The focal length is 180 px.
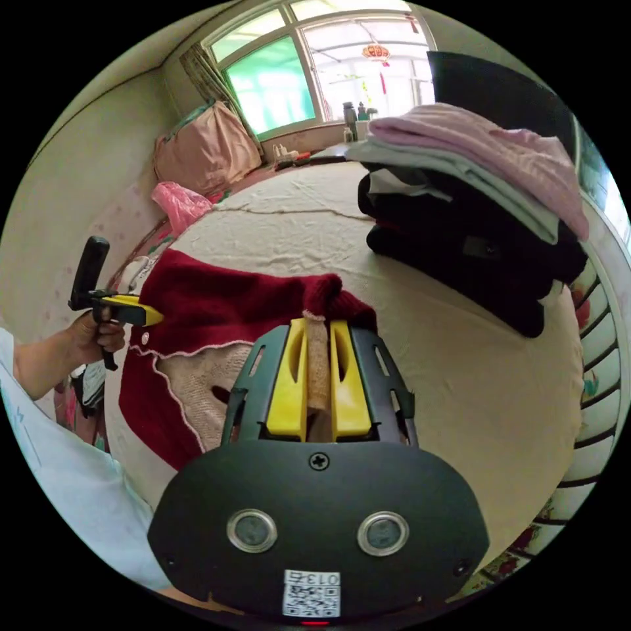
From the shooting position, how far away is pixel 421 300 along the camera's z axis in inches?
10.09

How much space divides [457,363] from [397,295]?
13.5cm

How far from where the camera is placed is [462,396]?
0.581 ft

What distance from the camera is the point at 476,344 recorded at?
202 millimetres

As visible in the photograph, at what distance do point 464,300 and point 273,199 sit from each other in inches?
25.68

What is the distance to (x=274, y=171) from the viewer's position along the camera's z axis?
44.33 inches

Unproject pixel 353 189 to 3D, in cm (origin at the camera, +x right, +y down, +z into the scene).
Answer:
(11.4, -41.5, 49.1)

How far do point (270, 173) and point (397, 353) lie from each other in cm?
155.3

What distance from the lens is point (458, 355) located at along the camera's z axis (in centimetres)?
20.3

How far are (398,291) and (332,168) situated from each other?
744 mm

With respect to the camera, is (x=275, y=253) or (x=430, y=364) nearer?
(x=430, y=364)

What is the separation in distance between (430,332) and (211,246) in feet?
1.992

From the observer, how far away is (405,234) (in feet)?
0.837

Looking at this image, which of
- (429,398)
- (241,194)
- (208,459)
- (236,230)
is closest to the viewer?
(208,459)

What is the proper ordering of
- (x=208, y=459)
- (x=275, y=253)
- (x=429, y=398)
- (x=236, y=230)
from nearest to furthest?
1. (x=208, y=459)
2. (x=429, y=398)
3. (x=275, y=253)
4. (x=236, y=230)

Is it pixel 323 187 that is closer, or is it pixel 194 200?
pixel 323 187

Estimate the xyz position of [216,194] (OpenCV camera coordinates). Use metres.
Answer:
(-0.924, -1.159, 1.315)

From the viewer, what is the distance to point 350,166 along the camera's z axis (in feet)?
2.104

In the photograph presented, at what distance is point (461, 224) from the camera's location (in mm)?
185

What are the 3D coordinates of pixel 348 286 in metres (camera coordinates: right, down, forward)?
(0.051, -0.056, 0.297)

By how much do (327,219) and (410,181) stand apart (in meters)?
0.270

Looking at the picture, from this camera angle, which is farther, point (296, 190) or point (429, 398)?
point (296, 190)

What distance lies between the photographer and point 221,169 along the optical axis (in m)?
1.225
